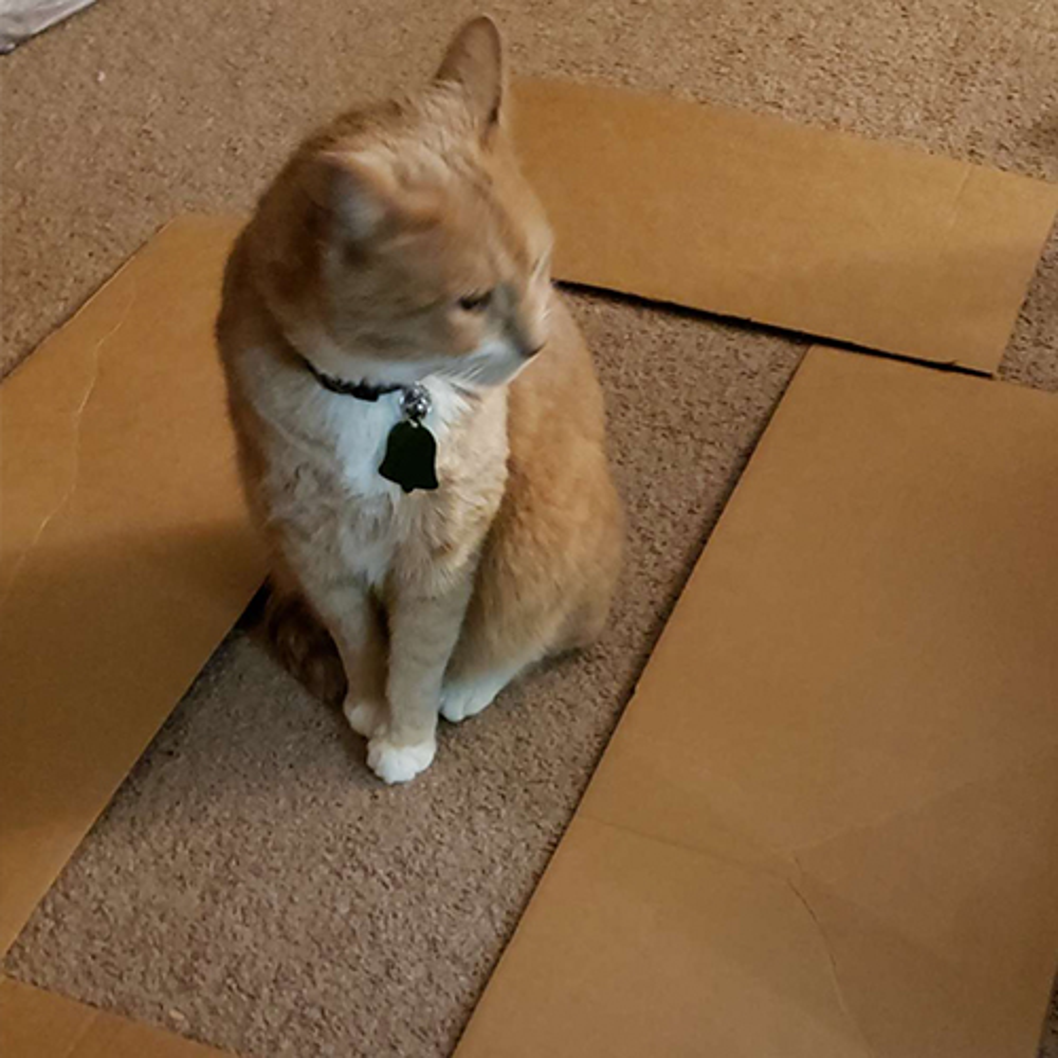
Camera distance of the cat at x=413, y=373?
3.2ft
What's the depth of the collar tag at x=411, y=445 in this frame?
3.3ft
Estimate, in the real 3D scene, the distance from the collar tag at x=411, y=445 to the cat at x=413, y=373.
0.2ft
Let me check the distance from the point at x=777, y=686 to the point at x=134, y=724.
1.2ft
Does the point at x=134, y=724 fall at a range of less than 2.4ft from the camera? Answer yes or no.
no
